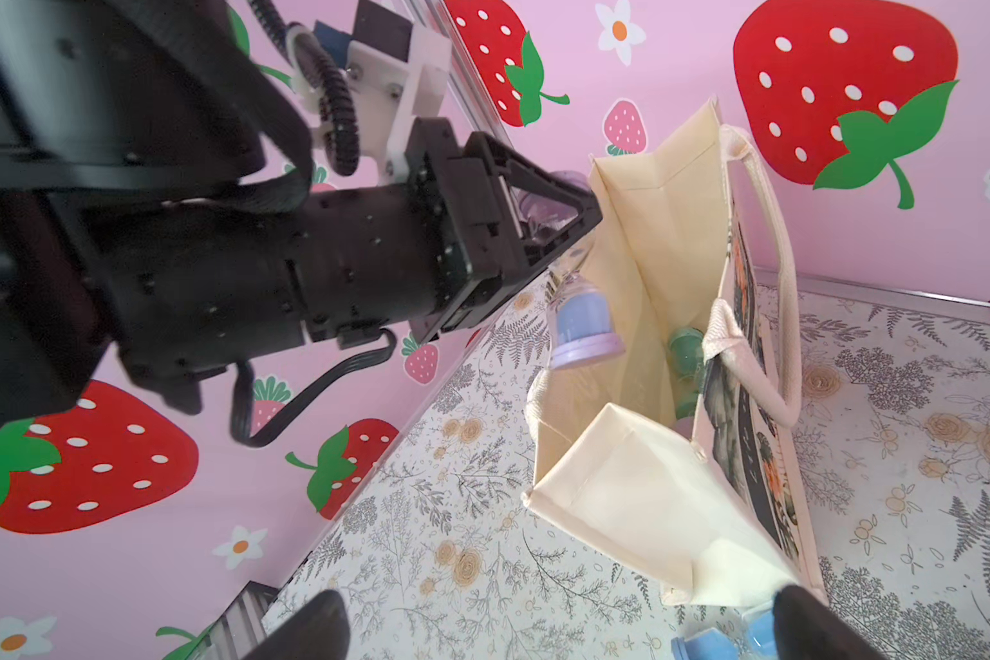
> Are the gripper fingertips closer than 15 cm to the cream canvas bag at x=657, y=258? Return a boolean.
False
